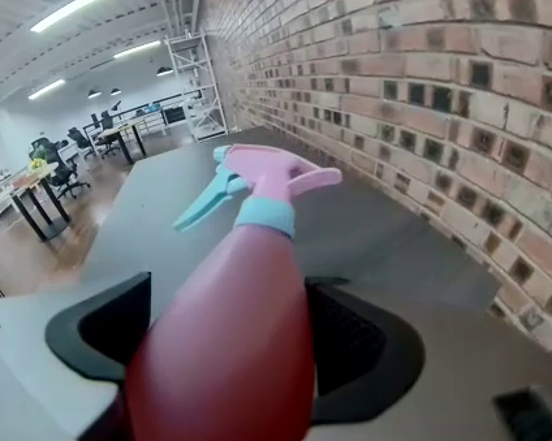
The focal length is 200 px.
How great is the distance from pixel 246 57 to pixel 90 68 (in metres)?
5.131

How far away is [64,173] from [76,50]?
2826mm

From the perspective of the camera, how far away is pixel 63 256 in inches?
50.30

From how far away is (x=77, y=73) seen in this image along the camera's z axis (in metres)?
2.333

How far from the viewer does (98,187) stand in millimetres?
2325

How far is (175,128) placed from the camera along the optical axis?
4613 millimetres

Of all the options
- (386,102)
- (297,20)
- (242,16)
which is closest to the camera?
(386,102)

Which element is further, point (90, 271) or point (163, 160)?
point (163, 160)

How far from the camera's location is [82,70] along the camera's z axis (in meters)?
2.368

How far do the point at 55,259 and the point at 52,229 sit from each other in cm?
71.6

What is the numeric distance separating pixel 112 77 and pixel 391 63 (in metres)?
5.810

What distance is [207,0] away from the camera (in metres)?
1.273

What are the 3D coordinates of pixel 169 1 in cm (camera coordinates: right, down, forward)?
(-146.9, -341.0, 155.5)

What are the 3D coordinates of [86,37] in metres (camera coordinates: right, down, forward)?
(-3.590, -3.539, 1.563)

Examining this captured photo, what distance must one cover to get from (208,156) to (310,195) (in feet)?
1.774

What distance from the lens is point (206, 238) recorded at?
44.6 centimetres

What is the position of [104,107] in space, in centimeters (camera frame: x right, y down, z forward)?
(-426.7, -275.9, 315.4)

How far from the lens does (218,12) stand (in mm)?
1193

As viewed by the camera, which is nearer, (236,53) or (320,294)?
(320,294)

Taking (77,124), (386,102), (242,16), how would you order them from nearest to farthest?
(386,102)
(242,16)
(77,124)

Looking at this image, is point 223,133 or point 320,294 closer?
point 320,294

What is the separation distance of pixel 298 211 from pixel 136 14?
15.948 feet

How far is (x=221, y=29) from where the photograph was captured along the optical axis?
1.322m
